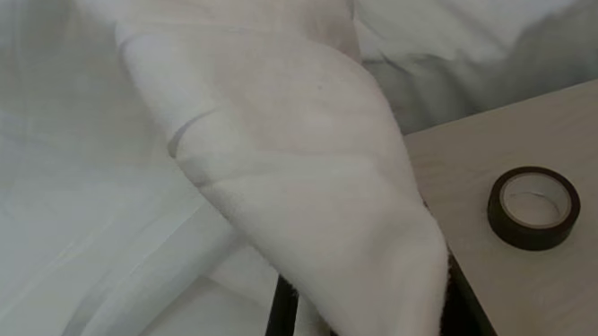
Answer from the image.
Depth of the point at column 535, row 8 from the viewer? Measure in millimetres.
Maybe 457 millimetres.
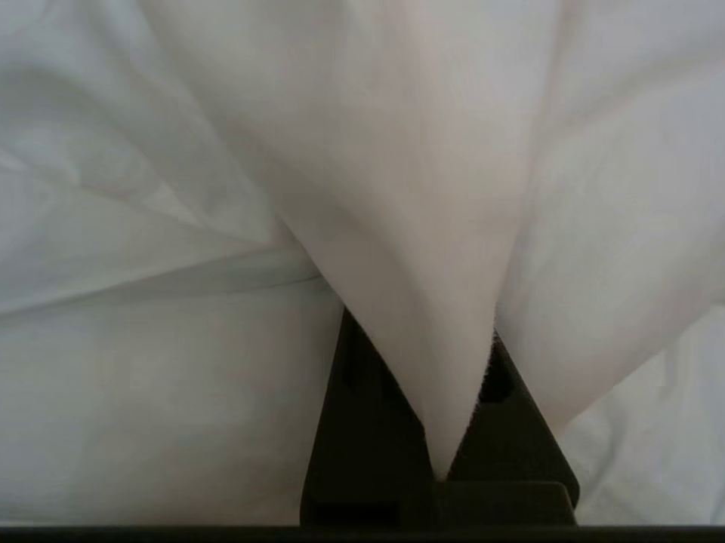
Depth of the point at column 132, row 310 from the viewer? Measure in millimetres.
Maybe 133 millimetres.
